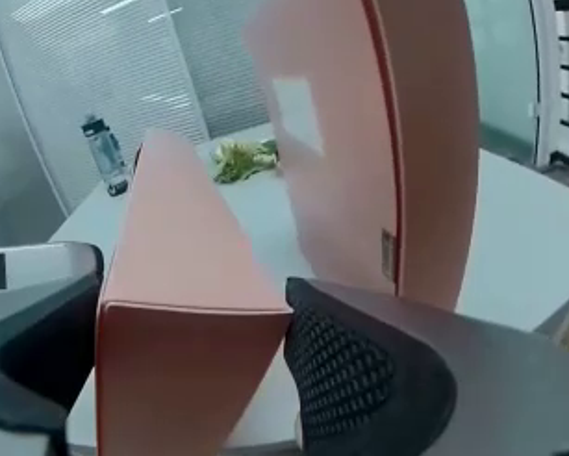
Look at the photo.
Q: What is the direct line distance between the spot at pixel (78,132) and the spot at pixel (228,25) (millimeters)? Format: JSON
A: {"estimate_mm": 1044}
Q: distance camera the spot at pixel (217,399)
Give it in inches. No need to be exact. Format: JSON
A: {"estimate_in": 4}
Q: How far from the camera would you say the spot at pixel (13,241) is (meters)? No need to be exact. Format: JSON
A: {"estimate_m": 1.65}
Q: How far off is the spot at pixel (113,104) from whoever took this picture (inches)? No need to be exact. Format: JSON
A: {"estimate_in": 46}
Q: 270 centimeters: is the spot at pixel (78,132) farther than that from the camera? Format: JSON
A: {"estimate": false}
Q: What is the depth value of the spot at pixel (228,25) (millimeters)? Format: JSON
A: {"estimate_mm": 1046}
